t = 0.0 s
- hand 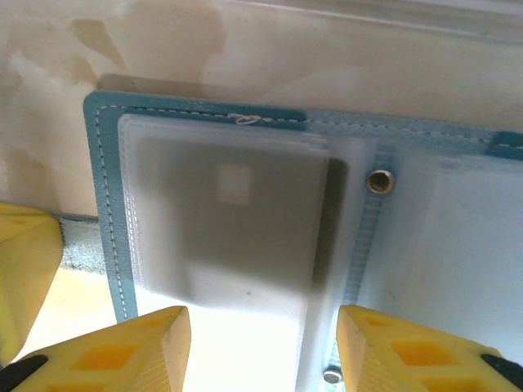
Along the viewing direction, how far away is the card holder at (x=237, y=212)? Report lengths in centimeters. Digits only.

8.8

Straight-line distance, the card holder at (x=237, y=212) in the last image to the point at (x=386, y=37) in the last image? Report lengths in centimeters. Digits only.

5.5

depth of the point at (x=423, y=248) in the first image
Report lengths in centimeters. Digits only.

8.2

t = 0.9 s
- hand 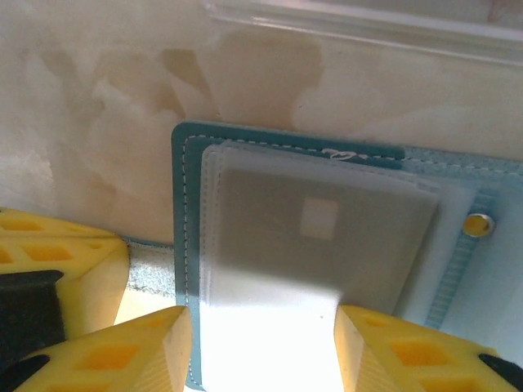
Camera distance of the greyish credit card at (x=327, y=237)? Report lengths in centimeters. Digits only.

8.5

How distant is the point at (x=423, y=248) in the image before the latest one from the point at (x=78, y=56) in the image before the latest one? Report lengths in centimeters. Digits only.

10.3

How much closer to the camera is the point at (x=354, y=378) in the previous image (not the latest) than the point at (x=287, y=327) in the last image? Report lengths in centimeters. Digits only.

2.1

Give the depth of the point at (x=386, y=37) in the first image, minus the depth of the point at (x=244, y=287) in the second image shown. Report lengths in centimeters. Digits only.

-2.6

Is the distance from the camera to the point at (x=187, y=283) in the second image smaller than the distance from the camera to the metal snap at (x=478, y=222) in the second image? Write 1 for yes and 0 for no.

0

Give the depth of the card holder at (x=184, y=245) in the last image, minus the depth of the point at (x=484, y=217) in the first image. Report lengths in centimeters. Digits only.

2.1

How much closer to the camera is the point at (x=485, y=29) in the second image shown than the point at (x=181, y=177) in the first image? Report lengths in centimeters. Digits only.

2.3

